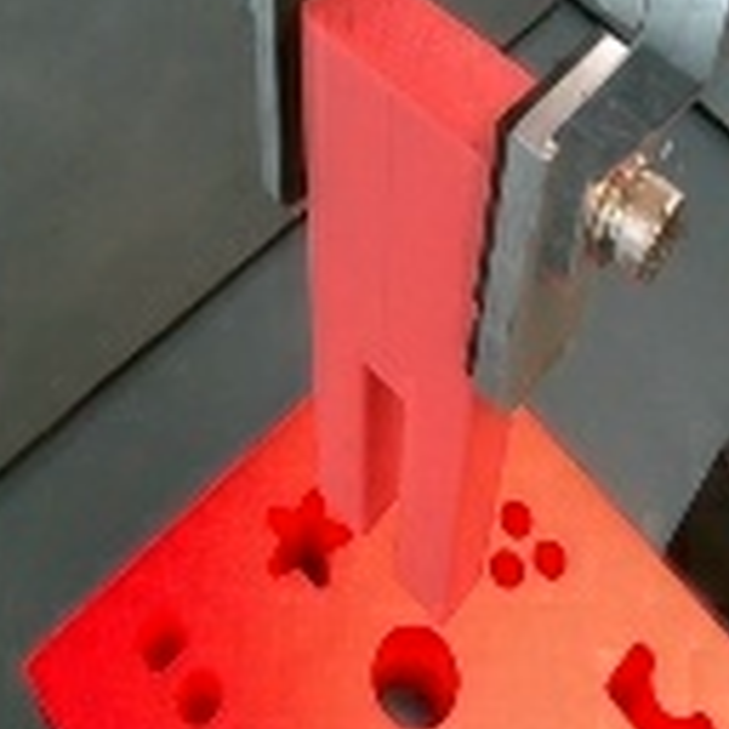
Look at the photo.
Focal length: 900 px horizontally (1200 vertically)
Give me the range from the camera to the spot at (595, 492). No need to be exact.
40cm

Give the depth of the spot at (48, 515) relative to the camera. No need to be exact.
43cm

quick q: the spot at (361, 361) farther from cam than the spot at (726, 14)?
yes

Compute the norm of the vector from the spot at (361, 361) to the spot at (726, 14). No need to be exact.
9cm

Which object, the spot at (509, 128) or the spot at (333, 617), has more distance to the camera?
the spot at (333, 617)

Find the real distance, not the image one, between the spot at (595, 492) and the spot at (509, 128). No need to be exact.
31cm

